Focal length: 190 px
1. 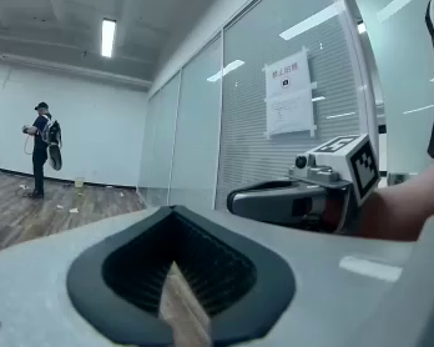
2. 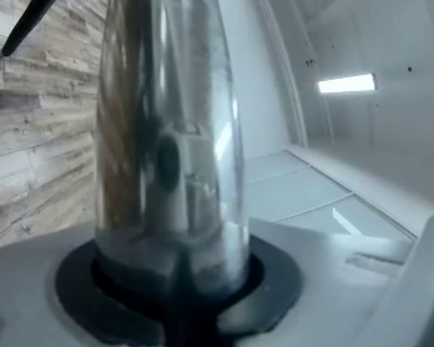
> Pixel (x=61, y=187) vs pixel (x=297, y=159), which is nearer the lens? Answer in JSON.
{"estimate": "pixel (x=61, y=187)"}
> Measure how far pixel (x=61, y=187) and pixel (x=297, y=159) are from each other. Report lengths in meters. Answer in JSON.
{"estimate_m": 3.74}
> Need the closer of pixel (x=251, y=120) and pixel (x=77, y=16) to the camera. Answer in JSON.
{"estimate": "pixel (x=77, y=16)"}
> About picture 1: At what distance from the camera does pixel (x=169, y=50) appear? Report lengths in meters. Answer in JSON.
{"estimate_m": 3.04}
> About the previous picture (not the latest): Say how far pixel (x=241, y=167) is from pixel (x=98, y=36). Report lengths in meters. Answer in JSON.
{"estimate_m": 4.49}
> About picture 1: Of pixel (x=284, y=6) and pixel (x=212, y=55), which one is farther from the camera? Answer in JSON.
{"estimate": "pixel (x=212, y=55)"}
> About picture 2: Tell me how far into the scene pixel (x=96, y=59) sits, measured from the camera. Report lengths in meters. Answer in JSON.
{"estimate_m": 1.27}
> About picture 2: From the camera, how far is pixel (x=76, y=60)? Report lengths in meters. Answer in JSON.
{"estimate_m": 0.99}
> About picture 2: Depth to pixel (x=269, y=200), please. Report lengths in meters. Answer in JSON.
{"estimate_m": 2.70}
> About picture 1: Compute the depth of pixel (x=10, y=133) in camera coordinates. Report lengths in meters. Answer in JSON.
{"estimate_m": 2.69}
